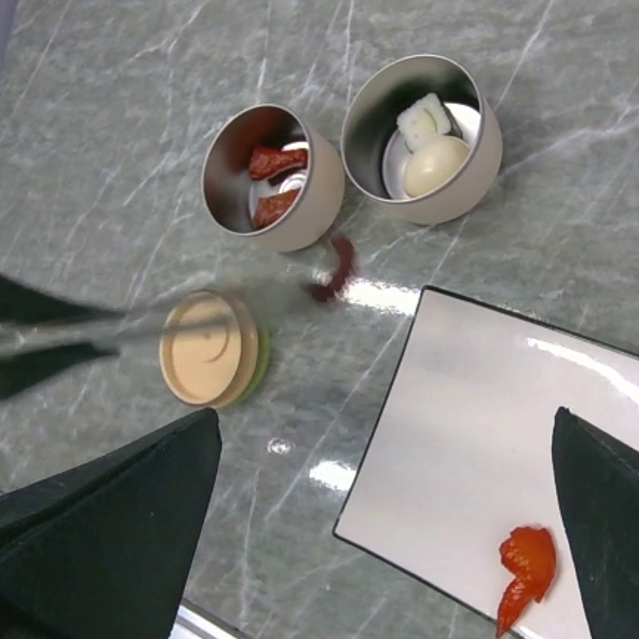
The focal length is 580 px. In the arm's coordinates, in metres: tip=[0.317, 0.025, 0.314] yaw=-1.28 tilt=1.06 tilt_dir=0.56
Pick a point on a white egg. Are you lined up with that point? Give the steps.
White egg: pixel (432, 163)
Going straight down, the gripper lands at: (578, 426)
Gap right in the image ≈ -0.094 m
Gap up in the image ≈ 0.198 m
Image right, in the arm's axes = (cos(yaw), sin(yaw)) = (cos(-1.28), sin(-1.28)) = (0.287, -0.958)
Image up, in the arm's axes = (-sin(yaw), cos(yaw)) = (0.958, 0.287)
Move = gap right · image right + gap up · image up = -0.094 · (0.287, -0.958) + 0.198 · (0.958, 0.287) = (0.163, 0.147) m
Target = tip + move = (0.317, 0.025) + (0.163, 0.147) = (0.480, 0.172) m
Length of the move = √(0.163² + 0.147²) = 0.219 m
Lined up (within 0.02 m)? 0.219 ≥ 0.02, so no
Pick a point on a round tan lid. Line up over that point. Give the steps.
Round tan lid: pixel (200, 358)
Going straight down, the gripper lands at: (578, 426)
Gap right in the image ≈ -0.336 m
Gap up in the image ≈ 0.061 m
Image right, in the arm's axes = (cos(yaw), sin(yaw)) = (cos(-1.28), sin(-1.28)) = (0.287, -0.958)
Image up, in the arm's axes = (-sin(yaw), cos(yaw)) = (0.958, 0.287)
Move = gap right · image right + gap up · image up = -0.336 · (0.287, -0.958) + 0.061 · (0.958, 0.287) = (-0.038, 0.339) m
Target = tip + move = (0.317, 0.025) + (-0.038, 0.339) = (0.279, 0.364) m
Length of the move = √((-0.038)² + 0.339²) = 0.341 m
Lined up already (within 0.02 m)? 0.341 ≥ 0.02, so no
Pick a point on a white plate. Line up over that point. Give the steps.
White plate: pixel (456, 469)
Going straight down, the gripper lands at: (578, 426)
Gap right in the image ≈ -0.089 m
Gap up in the image ≈ -0.033 m
Image right, in the arm's axes = (cos(yaw), sin(yaw)) = (cos(-1.28), sin(-1.28)) = (0.287, -0.958)
Image up, in the arm's axes = (-sin(yaw), cos(yaw)) = (0.958, 0.287)
Move = gap right · image right + gap up · image up = -0.089 · (0.287, -0.958) + (-0.033) · (0.958, 0.287) = (-0.057, 0.076) m
Target = tip + move = (0.317, 0.025) + (-0.057, 0.076) = (0.260, 0.101) m
Length of the move = √((-0.057)² + 0.076²) = 0.095 m
Lined up already (within 0.02 m)? 0.095 ≥ 0.02, so no
